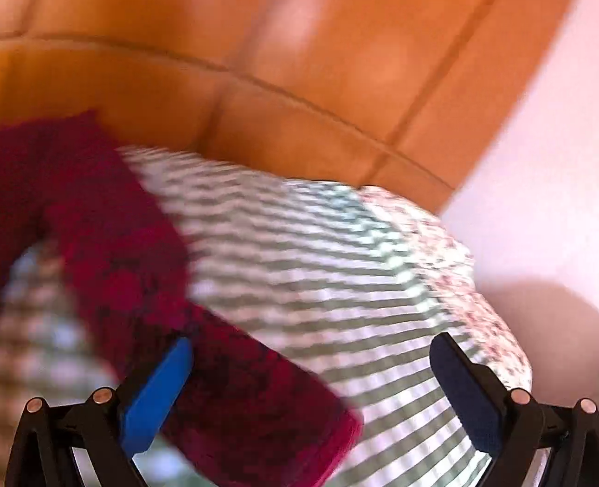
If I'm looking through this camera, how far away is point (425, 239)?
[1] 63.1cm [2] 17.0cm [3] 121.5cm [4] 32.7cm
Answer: 1
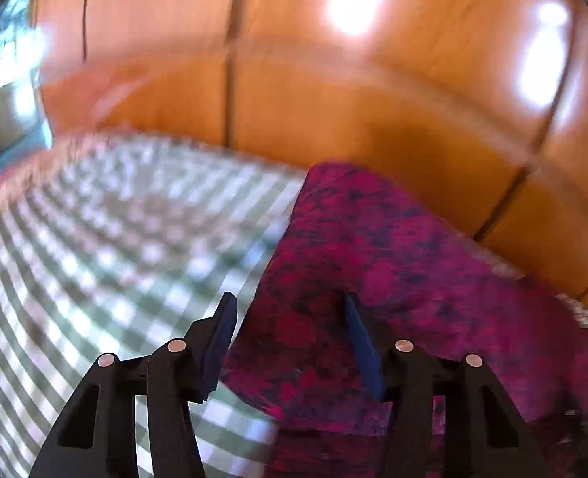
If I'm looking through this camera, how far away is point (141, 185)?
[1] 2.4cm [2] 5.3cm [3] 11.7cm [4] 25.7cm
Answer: 4
